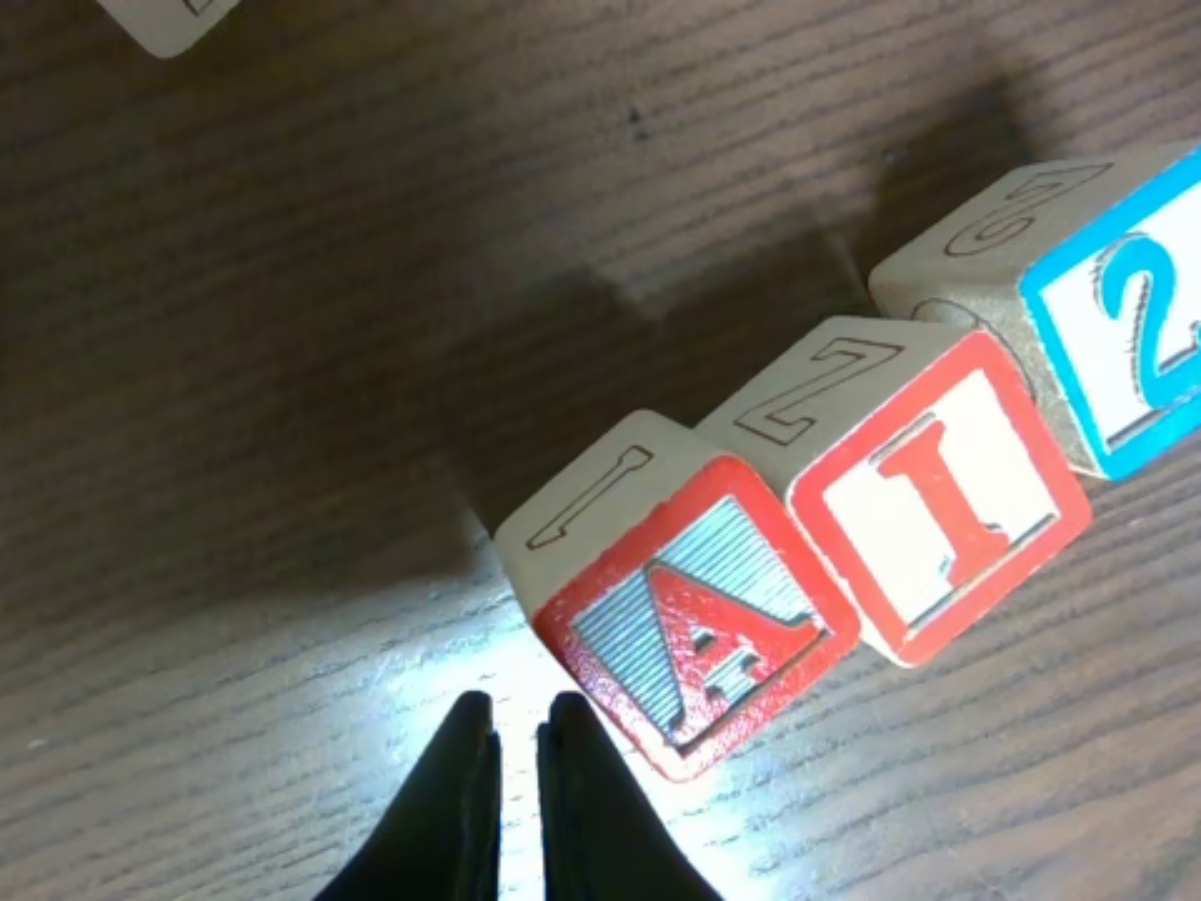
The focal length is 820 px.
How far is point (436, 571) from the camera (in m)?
0.12
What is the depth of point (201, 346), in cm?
10.4
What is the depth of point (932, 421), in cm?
9.0
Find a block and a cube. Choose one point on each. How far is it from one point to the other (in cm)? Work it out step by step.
Block: at (1099, 259), depth ≈ 9.1 cm
Cube: at (889, 429), depth ≈ 9.0 cm
Offset across the image ≈ 3.1 cm
Depth offset = 9.1 − 9.0 = 0.1 cm
Total distance = √(offset across the image² + depth offset²) = √(3.1² + 0.1²) = 3.1 cm
